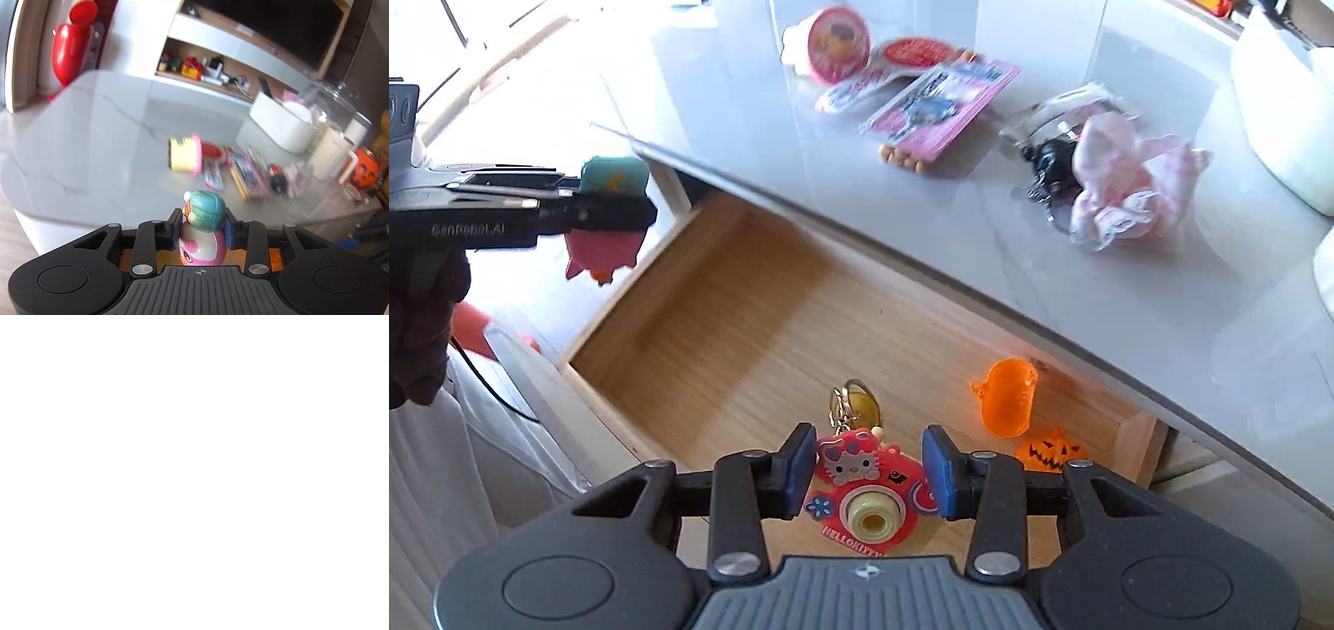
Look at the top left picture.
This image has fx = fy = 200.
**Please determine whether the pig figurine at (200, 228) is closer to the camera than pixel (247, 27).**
yes

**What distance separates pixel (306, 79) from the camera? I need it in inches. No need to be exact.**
72 in

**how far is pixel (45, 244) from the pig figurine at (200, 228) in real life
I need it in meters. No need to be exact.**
0.21 m

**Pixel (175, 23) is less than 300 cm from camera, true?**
yes

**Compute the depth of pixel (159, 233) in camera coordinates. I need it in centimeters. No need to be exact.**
10 cm

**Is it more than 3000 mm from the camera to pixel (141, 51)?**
no

